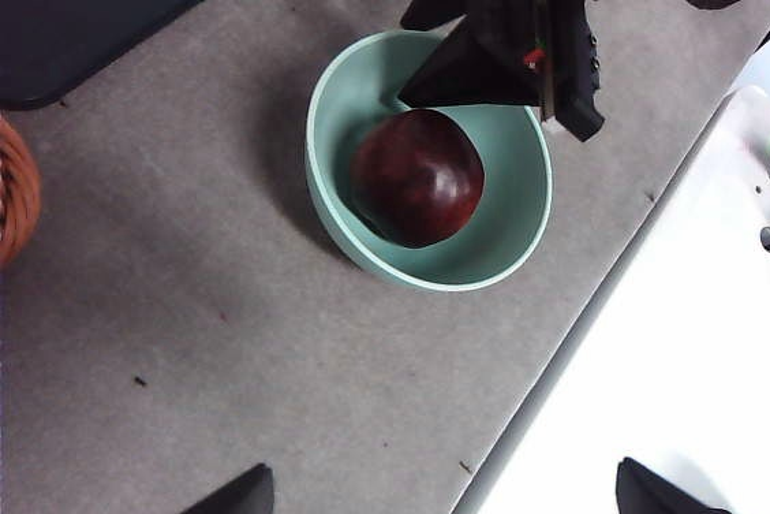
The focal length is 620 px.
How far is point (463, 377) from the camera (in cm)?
33.1
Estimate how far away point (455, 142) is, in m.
0.278
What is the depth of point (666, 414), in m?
0.386
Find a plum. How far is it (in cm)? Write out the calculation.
Pixel: (417, 178)
Opposite edges: (369, 131), (463, 224)
Size in pixels = sqrt((463 - 369)^2 + (224 - 131)^2) = 132 px
Actual size: about 6.0 cm
Distance from the camera = focal length * actual size / size in pixels = 620 * 6.0 / 132 = 28.2 cm
